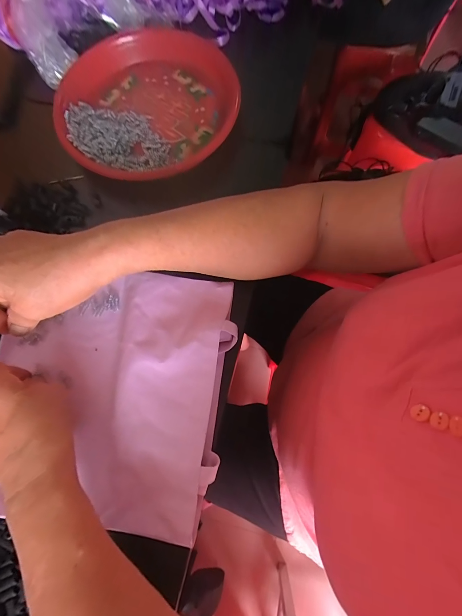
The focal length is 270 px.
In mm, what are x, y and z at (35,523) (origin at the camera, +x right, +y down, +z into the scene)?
(-136, 152, 189)

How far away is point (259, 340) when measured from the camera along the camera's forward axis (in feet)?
1.928

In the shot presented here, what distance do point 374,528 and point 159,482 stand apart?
0.596ft

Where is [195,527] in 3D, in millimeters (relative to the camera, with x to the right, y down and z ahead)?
(-32, 199, 235)

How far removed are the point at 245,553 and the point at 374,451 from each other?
98.0 cm

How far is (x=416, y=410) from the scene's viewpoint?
0.594ft

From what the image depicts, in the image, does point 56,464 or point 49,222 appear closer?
point 56,464

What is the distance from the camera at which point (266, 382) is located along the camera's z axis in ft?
3.308

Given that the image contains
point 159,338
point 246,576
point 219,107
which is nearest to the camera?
point 159,338

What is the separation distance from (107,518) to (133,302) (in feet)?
0.696

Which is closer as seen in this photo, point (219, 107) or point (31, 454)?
point (31, 454)

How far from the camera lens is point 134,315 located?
304 mm

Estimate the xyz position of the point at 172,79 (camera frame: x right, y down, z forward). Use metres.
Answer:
(-0.080, -0.320, 0.412)

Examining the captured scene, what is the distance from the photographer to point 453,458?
150 millimetres

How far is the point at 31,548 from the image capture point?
186mm

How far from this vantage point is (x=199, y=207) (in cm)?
26.4

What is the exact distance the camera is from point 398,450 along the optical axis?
0.580 ft

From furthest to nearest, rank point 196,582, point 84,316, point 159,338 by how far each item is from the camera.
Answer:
1. point 196,582
2. point 84,316
3. point 159,338

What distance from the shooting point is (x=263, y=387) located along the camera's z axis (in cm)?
100.4

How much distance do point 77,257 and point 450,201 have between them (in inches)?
10.91

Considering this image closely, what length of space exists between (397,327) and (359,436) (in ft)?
0.300

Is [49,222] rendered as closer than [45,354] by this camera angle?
No

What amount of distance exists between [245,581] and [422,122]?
4.611 ft
